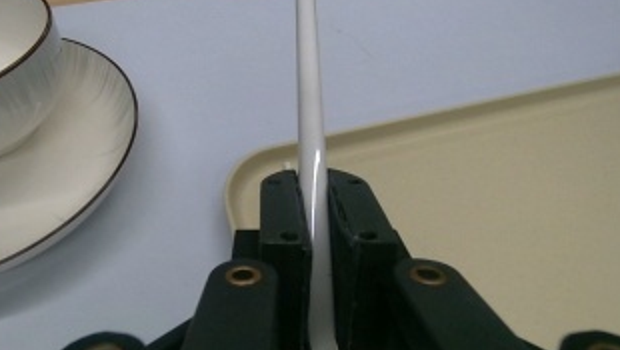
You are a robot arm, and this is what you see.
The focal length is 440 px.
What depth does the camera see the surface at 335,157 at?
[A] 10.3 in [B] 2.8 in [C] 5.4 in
A
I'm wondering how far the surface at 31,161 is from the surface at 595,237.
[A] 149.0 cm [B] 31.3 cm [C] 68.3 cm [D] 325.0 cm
B
